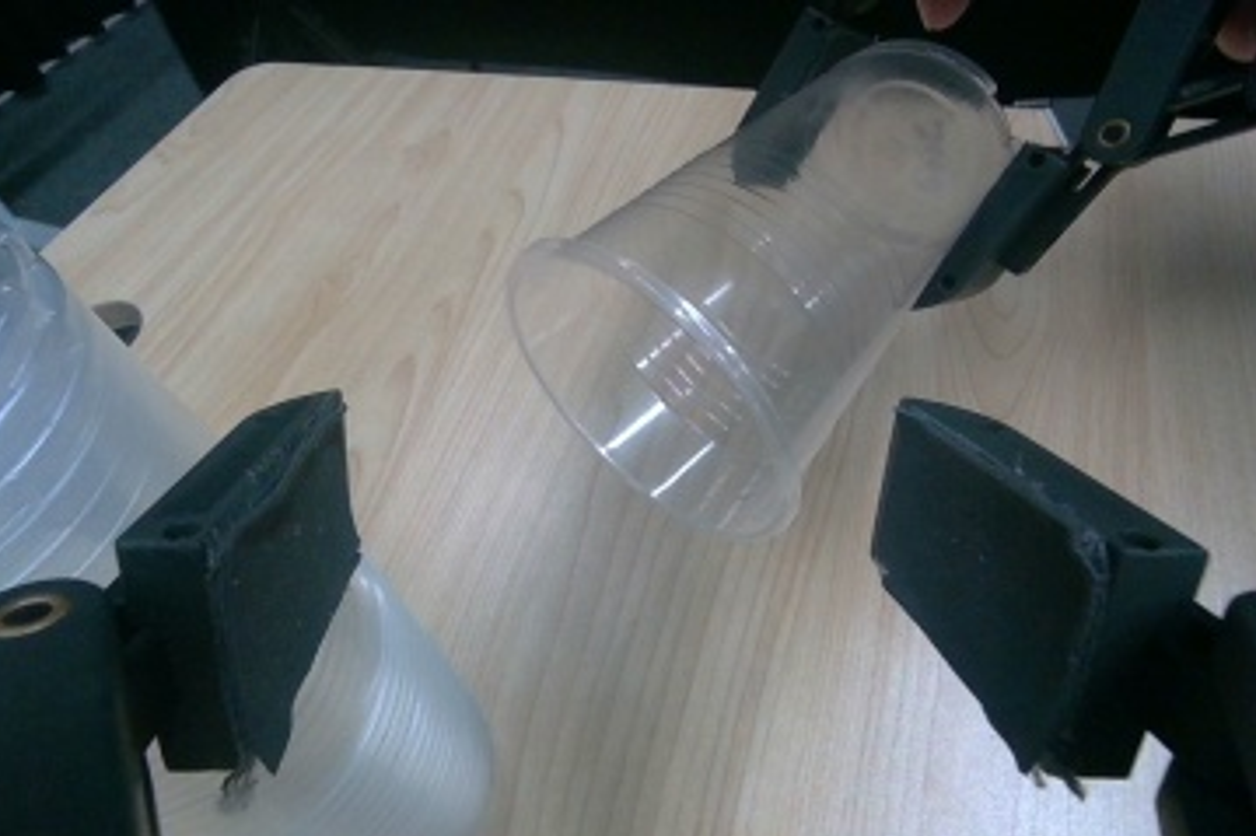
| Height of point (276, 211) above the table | 0.000 metres |
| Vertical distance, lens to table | 0.229 metres |
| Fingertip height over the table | 0.136 metres |
